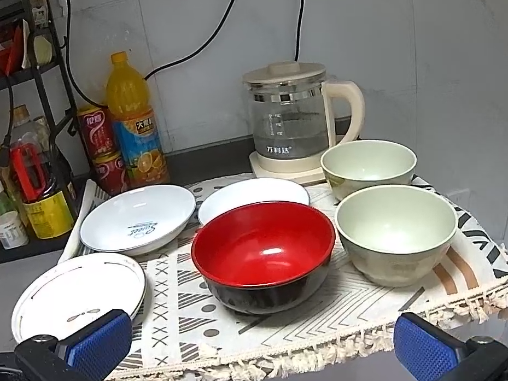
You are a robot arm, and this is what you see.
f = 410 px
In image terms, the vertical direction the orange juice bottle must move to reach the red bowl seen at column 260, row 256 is down.
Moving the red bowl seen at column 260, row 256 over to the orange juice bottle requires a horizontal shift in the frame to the left.
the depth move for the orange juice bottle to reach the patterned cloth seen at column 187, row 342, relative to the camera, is closer
